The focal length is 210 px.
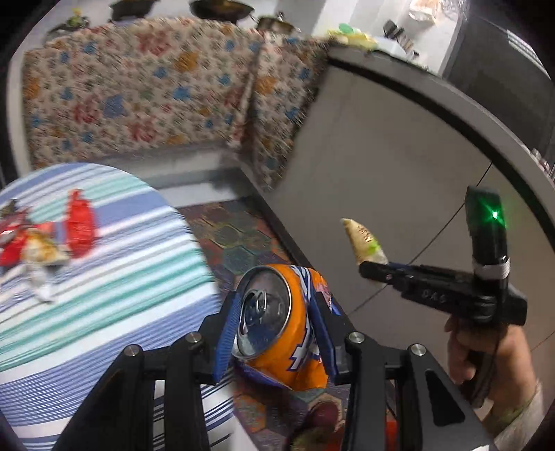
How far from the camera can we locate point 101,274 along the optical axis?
0.602 ft

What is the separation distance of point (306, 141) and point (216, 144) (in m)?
0.470

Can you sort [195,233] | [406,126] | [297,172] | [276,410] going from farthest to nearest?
[195,233]
[297,172]
[276,410]
[406,126]

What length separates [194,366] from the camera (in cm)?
6.1

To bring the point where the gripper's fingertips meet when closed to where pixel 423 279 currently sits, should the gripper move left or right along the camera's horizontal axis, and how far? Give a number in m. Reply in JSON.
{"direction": "right", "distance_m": 0.113}

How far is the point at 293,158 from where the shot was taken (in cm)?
73.4

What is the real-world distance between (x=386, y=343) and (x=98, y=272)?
0.720m

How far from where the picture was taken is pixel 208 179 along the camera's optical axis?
1074 millimetres

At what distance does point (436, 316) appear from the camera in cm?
39.3

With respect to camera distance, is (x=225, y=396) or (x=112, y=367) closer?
(x=112, y=367)

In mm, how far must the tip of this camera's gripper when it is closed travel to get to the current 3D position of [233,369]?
104

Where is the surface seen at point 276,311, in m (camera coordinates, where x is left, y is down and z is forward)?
(-0.001, 0.037, 0.103)

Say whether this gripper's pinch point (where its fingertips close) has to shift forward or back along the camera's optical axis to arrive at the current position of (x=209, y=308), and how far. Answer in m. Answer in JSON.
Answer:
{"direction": "forward", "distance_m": 0.078}

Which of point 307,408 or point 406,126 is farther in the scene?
point 307,408

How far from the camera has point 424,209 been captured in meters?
0.393

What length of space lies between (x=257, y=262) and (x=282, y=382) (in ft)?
2.485

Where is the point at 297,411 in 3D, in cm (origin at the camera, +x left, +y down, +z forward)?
(-7.6, 54.0, 49.5)

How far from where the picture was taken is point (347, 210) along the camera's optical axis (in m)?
0.590

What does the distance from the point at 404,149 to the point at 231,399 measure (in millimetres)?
552

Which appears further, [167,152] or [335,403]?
[167,152]

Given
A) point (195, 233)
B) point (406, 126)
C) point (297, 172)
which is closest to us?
point (406, 126)

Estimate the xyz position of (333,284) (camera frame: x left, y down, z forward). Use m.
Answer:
(-0.209, 0.160, 0.703)

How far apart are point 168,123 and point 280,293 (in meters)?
0.866

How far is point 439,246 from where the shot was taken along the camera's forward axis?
375 millimetres

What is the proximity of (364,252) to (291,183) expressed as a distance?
60.4 cm

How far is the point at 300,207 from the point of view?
770mm

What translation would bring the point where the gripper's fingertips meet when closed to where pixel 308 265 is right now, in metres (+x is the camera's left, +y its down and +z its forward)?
(-0.134, 0.071, 0.668)
